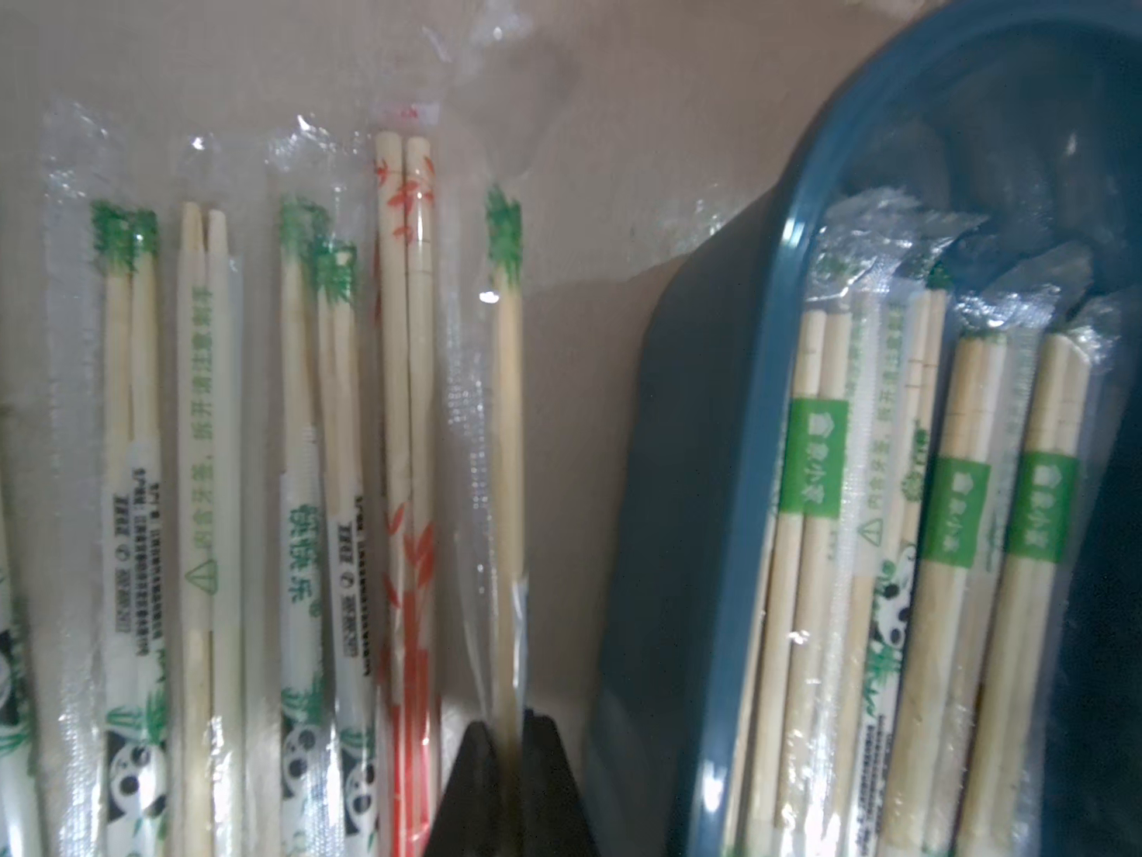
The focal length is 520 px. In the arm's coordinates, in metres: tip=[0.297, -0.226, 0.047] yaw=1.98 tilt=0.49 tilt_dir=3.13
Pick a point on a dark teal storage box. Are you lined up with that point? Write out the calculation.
Dark teal storage box: at (1081, 118)
Spot straight below the gripper: (516, 748)
Gap right in the image ~ 0.093 m
Gap up in the image ~ 0.105 m
Image right, in the arm's axes = (cos(yaw), sin(yaw)) = (cos(1.98), sin(1.98)) = (-0.398, 0.917)
Image up, in the arm's axes = (-sin(yaw), cos(yaw)) = (-0.917, -0.398)
Move = gap right * image right + gap up * image up = 0.093 * (-0.398, 0.917) + 0.105 * (-0.917, -0.398) = (-0.133, 0.043) m
New position = tip + move = (0.297, -0.226) + (-0.133, 0.043) = (0.164, -0.183) m
Length of the move = sqrt((-0.133)**2 + 0.043**2) = 0.140 m
Lined up (within 0.02 m)? 0.140 >= 0.02, so no
